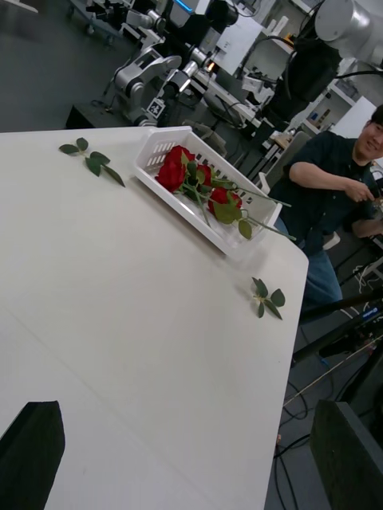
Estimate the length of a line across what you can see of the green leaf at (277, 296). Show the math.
True size ≈ 4.1 cm
Endpoints: (273, 292), (284, 304)
Apparent size = √((284 - 273)² + (304 - 292)²) = 16 px
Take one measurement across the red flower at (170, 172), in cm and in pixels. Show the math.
True size ≈ 6.3 cm
Endpoints: (161, 167), (183, 179)
Apparent size = √((183 - 161)² + (179 - 167)²) = 25 px
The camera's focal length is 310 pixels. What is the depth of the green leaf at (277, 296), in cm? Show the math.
Depth = focal length · true size / apparent size = 310 · 4.1 / 16 = 79.4 cm
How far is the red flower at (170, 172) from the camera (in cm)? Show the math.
Depth = focal length · true size / apparent size = 310 · 6.3 / 25 = 78.1 cm
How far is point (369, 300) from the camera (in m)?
1.287
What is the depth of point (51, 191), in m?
0.570
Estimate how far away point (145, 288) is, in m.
0.539
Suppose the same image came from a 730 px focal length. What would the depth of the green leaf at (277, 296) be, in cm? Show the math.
Depth = focal length · true size / apparent size = 730 · 4.1 / 16 = 187.1 cm
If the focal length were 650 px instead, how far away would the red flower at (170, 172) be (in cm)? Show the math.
Depth = focal length · true size / apparent size = 650 · 6.3 / 25 = 163.8 cm
